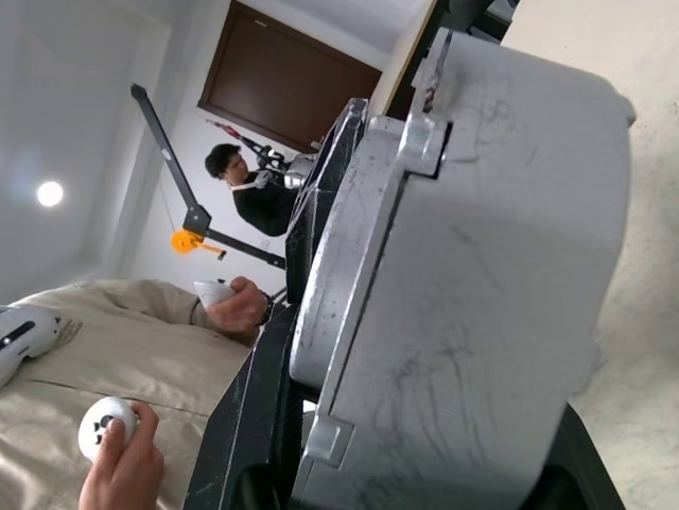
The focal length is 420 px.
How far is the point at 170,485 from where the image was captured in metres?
0.428

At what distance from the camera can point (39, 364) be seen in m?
0.501

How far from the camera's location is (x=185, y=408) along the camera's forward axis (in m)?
0.494

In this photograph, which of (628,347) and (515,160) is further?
(628,347)

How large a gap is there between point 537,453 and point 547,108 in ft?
0.158

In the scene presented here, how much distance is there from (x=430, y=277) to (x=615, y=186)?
0.092 feet

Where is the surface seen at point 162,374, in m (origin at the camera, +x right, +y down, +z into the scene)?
(-0.217, 0.153, 0.528)

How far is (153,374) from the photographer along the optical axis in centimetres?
52.5

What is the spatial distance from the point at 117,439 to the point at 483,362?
1.349 feet

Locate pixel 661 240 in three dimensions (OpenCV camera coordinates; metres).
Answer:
(0.157, -0.006, 0.198)

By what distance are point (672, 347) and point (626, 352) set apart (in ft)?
0.071

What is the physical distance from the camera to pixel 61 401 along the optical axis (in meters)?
0.467

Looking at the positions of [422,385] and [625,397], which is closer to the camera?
[422,385]

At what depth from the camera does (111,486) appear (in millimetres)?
359

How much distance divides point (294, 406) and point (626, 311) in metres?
0.201

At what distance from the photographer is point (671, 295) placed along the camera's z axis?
18.3 cm

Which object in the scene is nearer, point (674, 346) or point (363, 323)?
point (363, 323)

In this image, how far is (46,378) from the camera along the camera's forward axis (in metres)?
0.488

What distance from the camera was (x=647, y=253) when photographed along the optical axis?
0.665ft

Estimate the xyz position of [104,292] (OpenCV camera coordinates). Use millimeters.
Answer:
(-363, 62, 658)

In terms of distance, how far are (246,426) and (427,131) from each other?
0.164 ft
